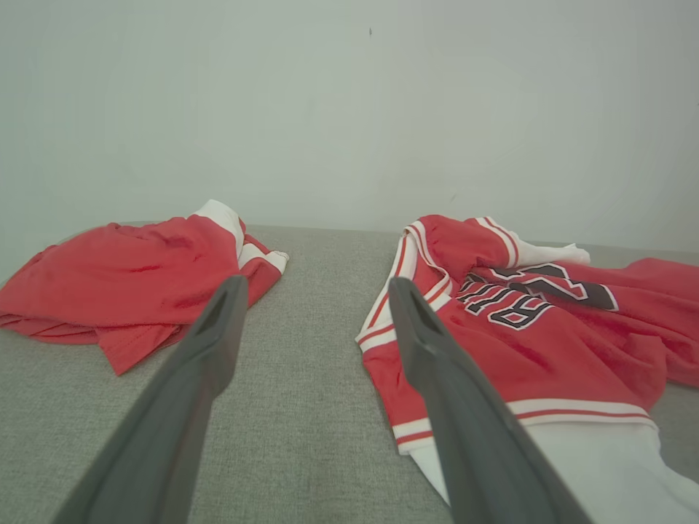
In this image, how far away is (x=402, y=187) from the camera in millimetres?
657

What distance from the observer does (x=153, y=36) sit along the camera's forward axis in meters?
0.51

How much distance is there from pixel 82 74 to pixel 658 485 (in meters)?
0.80

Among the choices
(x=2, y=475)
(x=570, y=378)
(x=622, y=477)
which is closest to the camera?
(x=2, y=475)

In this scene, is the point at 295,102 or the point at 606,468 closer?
the point at 606,468

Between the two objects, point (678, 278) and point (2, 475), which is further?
point (678, 278)

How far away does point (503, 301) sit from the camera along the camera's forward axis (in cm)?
31.9

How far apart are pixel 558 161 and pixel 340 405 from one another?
2.068 feet

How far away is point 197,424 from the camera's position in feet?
0.23

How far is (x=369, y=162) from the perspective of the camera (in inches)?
24.85

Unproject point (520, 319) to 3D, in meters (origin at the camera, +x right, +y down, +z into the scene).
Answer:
(0.136, 0.046, 0.298)

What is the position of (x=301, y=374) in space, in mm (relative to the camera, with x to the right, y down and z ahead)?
(-34, 79, 244)

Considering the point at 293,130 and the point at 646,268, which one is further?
the point at 293,130

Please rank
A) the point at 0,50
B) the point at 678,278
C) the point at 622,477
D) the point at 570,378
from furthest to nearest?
1. the point at 0,50
2. the point at 678,278
3. the point at 570,378
4. the point at 622,477

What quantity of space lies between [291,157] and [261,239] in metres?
0.24

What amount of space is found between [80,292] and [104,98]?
1.495 ft

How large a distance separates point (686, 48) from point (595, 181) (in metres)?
0.23

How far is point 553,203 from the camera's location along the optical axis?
2.292ft

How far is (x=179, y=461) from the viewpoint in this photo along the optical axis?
0.06 m

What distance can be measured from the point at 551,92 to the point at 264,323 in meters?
0.61

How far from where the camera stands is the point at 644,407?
0.25 meters

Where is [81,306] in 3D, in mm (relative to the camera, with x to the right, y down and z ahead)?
(-204, 34, 242)

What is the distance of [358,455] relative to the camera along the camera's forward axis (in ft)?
0.67
